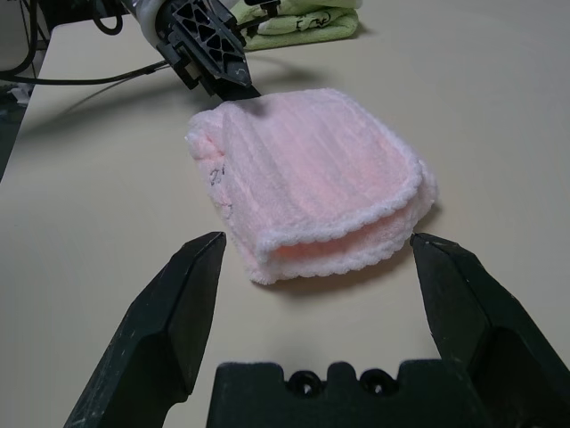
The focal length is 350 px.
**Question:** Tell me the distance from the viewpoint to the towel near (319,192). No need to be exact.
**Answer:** 21 cm.

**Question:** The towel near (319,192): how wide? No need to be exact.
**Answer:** 13 cm.

